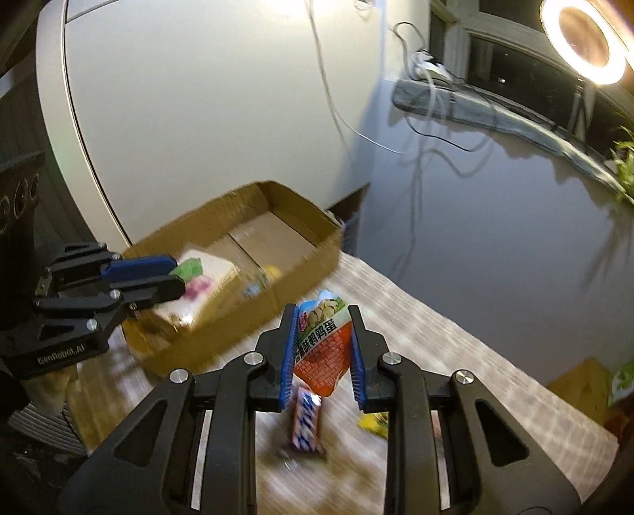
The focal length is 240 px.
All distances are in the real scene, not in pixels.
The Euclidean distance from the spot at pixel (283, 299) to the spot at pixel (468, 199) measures 0.52 meters.
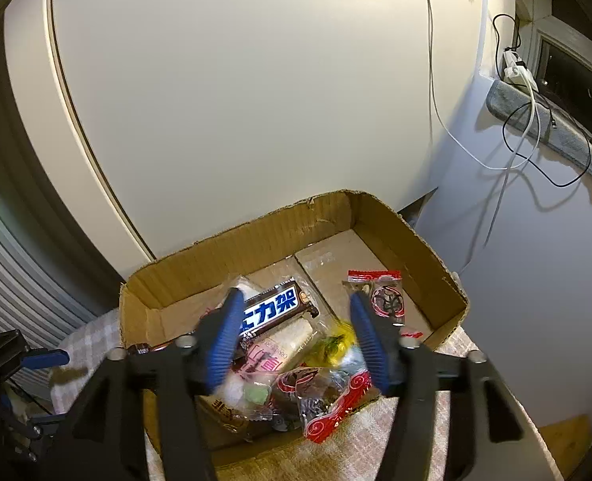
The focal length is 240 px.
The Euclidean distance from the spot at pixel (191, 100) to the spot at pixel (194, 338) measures 0.17 meters.
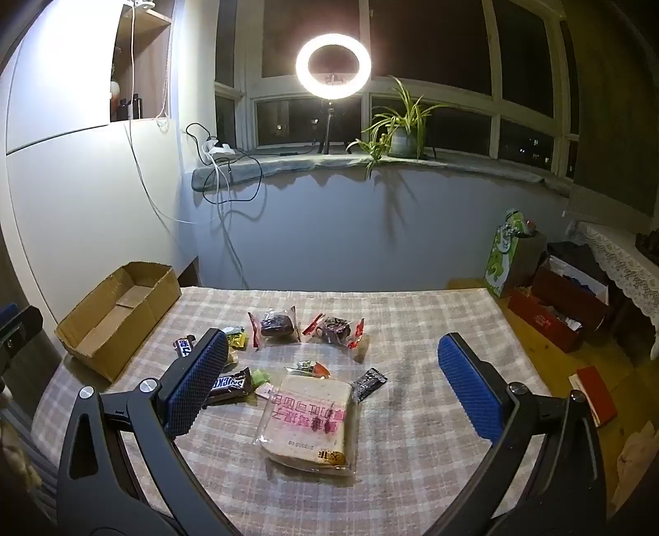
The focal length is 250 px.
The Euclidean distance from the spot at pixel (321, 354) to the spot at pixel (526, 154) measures 1.95 meters.
